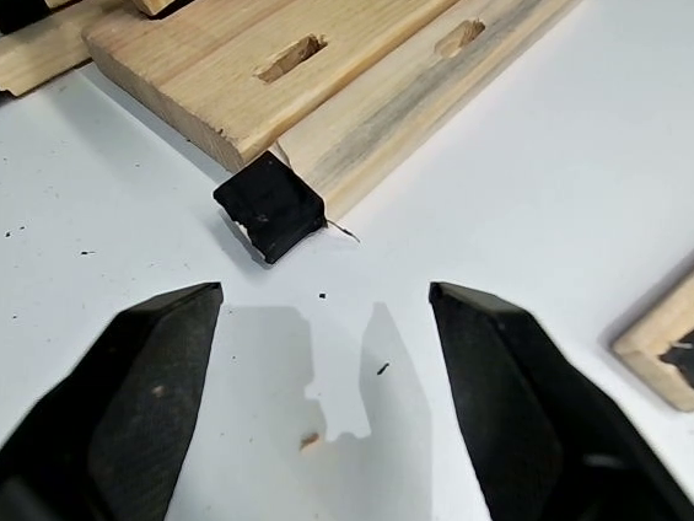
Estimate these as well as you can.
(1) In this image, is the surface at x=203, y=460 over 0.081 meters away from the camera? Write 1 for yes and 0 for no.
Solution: 1
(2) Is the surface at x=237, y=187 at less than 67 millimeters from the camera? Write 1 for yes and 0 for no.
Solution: 0
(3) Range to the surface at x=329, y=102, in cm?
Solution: 15 centimeters, roughly.
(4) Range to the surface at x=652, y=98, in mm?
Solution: Looks like 162 millimeters.
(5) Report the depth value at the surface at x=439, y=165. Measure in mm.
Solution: The camera is 154 millimeters from the surface at x=439, y=165.
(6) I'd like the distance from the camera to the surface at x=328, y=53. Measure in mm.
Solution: Roughly 159 millimeters.
